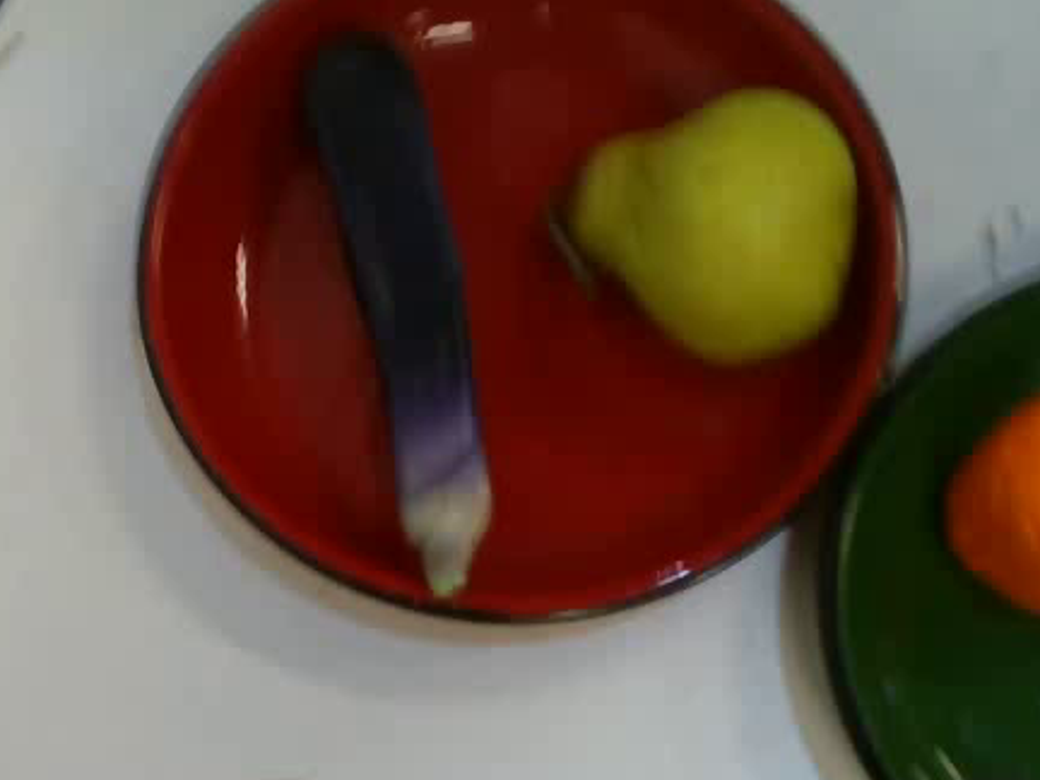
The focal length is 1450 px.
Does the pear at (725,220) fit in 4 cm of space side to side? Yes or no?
no
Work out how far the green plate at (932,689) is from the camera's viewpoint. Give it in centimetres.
45.4 cm
